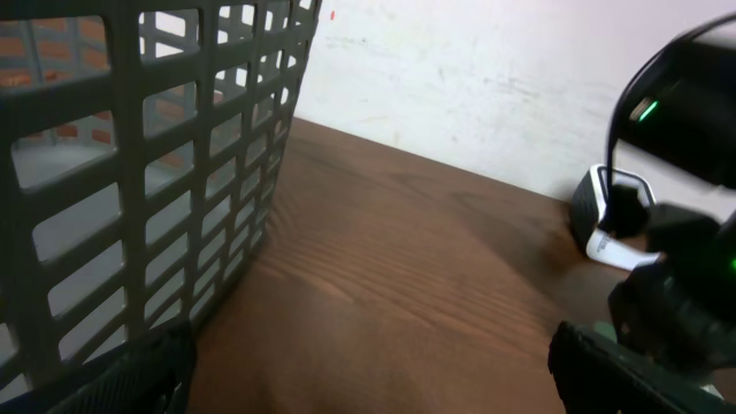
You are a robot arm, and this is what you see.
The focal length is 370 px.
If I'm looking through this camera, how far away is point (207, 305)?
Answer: 250 millimeters
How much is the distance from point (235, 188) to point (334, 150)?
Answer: 367 millimeters
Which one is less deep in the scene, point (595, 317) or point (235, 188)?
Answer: point (235, 188)
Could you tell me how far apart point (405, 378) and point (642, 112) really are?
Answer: 233 millimeters
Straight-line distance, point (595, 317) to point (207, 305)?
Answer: 369 millimeters
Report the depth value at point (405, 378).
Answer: 275 millimeters
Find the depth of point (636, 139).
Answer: 223 millimeters
